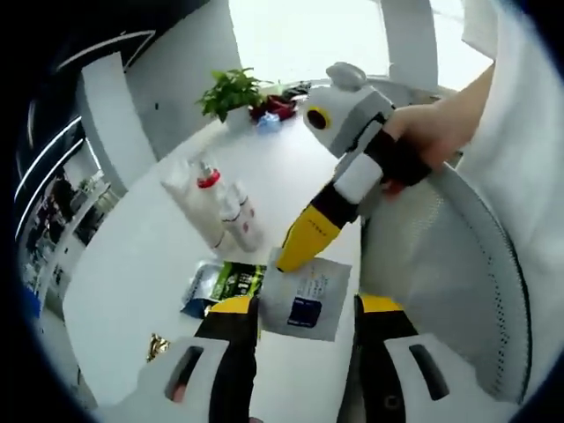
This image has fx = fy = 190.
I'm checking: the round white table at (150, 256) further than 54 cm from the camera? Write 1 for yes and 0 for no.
0
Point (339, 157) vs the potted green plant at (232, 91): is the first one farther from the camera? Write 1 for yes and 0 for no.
0
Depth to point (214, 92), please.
71.9 cm
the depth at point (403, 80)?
140.8 cm
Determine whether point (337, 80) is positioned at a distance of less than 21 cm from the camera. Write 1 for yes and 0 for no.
1
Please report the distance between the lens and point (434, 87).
133.1 cm
